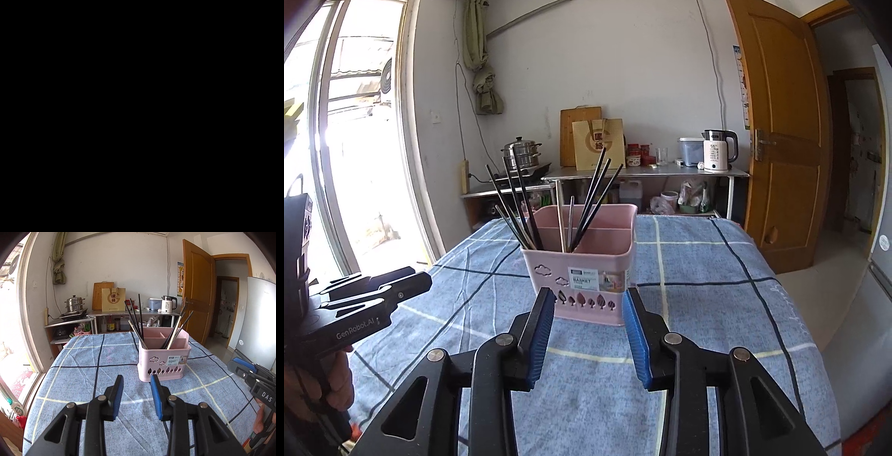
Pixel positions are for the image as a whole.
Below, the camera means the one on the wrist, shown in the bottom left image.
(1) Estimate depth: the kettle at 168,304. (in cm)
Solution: 121.2cm
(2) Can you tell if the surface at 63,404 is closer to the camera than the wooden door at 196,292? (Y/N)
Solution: Y
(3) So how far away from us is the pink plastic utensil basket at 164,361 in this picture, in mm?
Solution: 285mm
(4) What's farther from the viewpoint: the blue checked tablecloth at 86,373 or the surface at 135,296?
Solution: the surface at 135,296
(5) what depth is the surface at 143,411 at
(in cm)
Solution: 21.9cm
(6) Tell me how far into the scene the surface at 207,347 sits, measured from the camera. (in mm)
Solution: 2148mm
